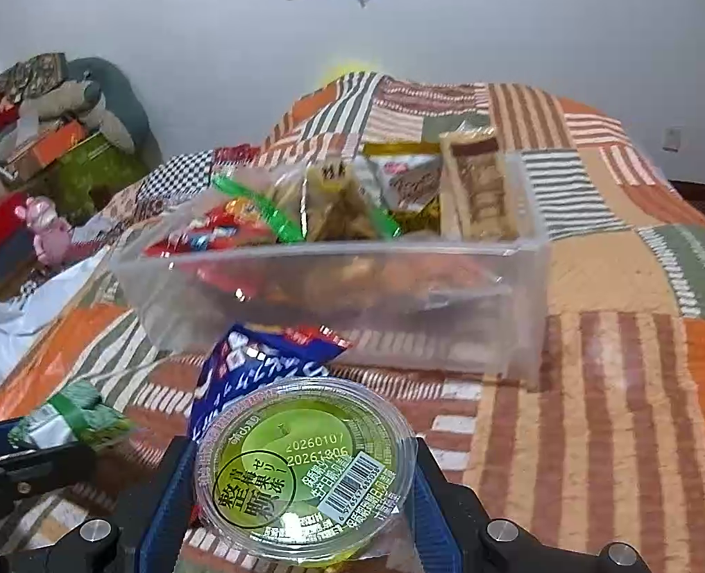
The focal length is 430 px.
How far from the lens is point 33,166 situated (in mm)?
1230

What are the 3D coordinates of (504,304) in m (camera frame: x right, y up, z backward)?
(0.068, -0.006, -0.182)

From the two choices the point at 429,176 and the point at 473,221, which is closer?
the point at 473,221

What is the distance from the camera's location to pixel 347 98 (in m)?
0.69

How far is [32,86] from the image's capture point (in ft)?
4.51

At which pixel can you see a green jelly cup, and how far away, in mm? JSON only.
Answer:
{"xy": [304, 470], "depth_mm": 101}

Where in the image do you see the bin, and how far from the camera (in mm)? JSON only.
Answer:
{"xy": [377, 306], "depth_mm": 204}

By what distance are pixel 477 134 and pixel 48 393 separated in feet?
1.19

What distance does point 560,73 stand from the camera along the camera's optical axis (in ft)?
4.28

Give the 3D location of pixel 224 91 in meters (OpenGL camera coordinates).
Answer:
(-0.482, 0.798, -1.548)

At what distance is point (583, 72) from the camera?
127.9 cm

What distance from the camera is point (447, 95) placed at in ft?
2.33

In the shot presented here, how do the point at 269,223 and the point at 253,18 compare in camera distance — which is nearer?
the point at 269,223

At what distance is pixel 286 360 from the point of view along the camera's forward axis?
7.08 inches

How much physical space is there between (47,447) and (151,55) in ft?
5.95

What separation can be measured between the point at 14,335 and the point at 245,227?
0.66m

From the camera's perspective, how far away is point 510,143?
580mm

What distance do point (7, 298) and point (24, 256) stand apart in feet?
0.46

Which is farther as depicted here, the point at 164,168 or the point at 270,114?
the point at 270,114

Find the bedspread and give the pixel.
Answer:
[690,439]
